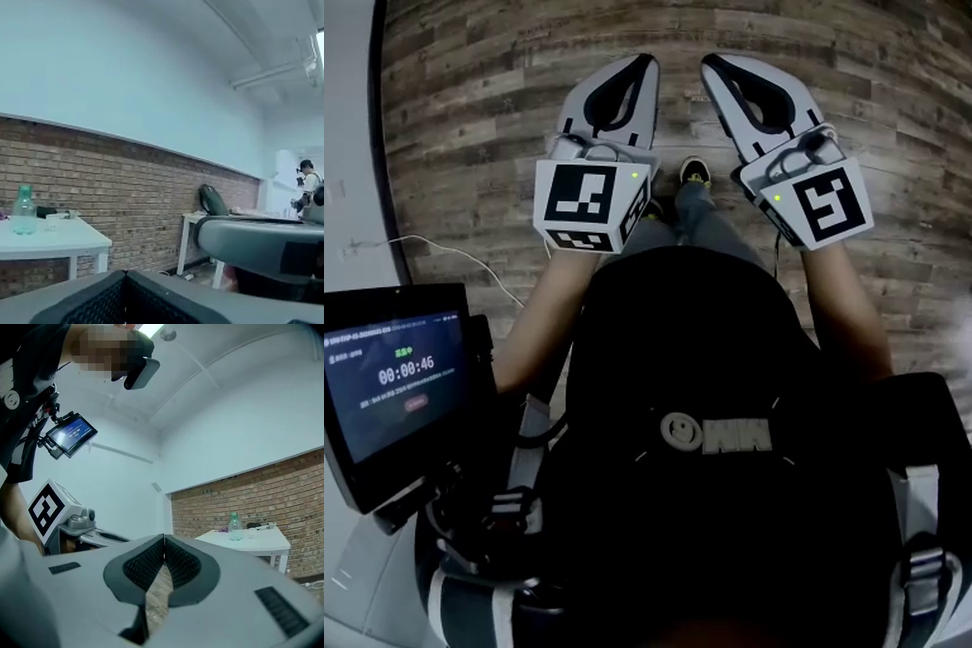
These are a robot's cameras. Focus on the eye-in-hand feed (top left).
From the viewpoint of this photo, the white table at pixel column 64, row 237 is 73.0 cm away.
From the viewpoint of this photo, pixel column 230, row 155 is 269.9 cm away.
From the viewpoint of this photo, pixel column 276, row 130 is 385.3 cm away.
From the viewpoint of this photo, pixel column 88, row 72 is 125.8 cm away.
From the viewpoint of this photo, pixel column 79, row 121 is 118.5 cm away.
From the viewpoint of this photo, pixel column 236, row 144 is 286.6 cm away.
